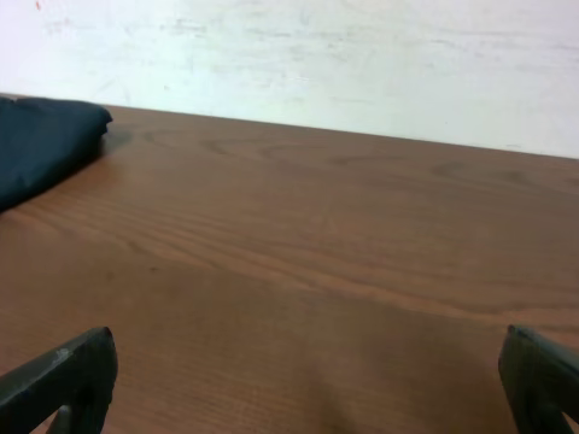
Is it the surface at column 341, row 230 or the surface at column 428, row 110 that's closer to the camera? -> the surface at column 341, row 230
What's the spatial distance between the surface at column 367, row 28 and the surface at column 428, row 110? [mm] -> 143 millimetres
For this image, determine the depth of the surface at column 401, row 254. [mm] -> 372 millimetres
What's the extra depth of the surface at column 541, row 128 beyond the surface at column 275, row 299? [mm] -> 188 millimetres
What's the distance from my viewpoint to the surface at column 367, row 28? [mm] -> 523 millimetres
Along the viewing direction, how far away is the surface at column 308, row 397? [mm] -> 259 millimetres
